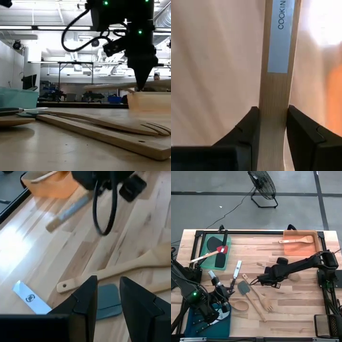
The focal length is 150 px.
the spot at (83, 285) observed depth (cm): 8.6
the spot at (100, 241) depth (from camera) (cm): 38.7
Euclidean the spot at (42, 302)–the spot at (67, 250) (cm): 14.2
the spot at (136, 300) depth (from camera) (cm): 6.9
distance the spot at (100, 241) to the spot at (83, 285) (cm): 30.9
